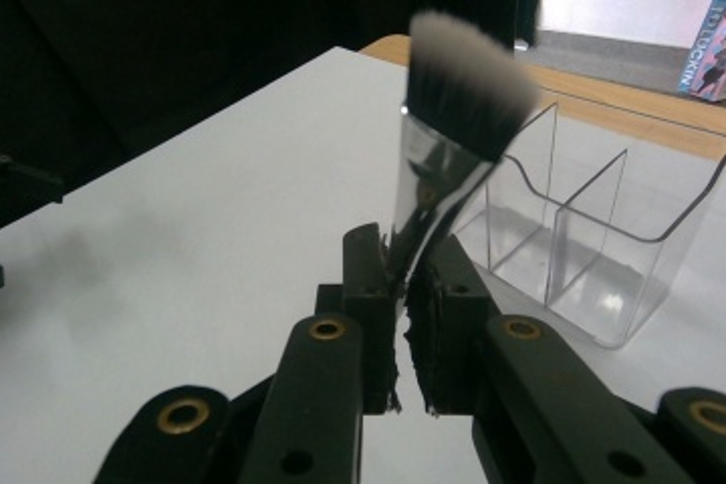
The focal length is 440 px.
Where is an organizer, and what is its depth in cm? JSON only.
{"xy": [579, 224], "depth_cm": 19.6}
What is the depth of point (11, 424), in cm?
29.5
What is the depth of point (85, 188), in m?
0.492
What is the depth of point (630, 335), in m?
0.230
